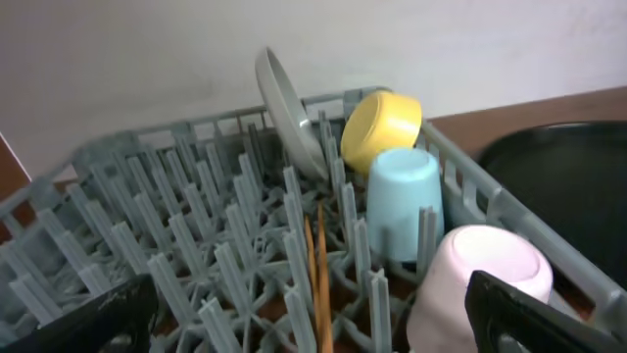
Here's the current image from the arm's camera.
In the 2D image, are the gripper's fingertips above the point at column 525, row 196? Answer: No.
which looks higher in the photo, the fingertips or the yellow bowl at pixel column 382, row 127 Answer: In the photo, the yellow bowl at pixel column 382, row 127 appears higher than the fingertips.
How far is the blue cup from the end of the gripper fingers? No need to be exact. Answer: About 7 inches.
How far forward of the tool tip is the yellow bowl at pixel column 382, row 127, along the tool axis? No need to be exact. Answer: Close to 11 inches.
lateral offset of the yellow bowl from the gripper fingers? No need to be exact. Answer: Looks like 3 inches right.
